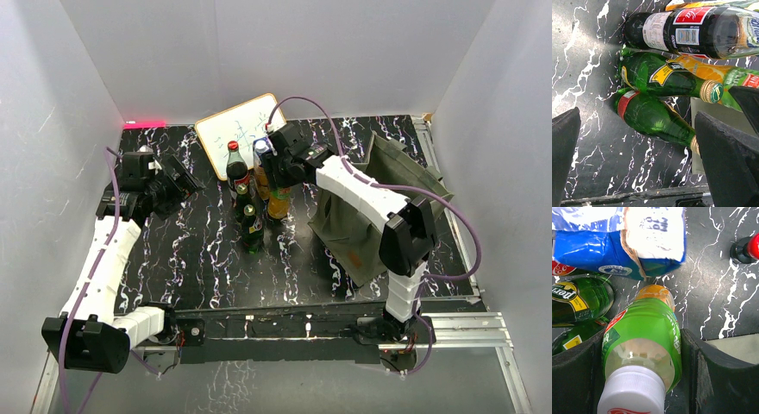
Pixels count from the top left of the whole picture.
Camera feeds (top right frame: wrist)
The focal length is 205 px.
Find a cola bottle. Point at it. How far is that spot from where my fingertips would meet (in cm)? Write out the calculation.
Where the fingertips would meet: pixel (636, 113), depth ≈ 14.9 cm
Cola bottle: pixel (694, 31), depth ≈ 22.8 cm
Forward = object depth - fingertip depth = 22.8 - 14.9 = 7.9 cm
Right of the fingertips ≈ 6.5 cm
Down from the fingertips ≈ -8.1 cm
Straight-line distance = sqrt(forward^2 + right^2 + down^2) = sqrt(7.9^2 + 6.5^2 + (-8.1)^2) = 13.0 cm
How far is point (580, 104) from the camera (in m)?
0.344
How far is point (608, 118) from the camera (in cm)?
38.2
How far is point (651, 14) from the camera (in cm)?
31.1
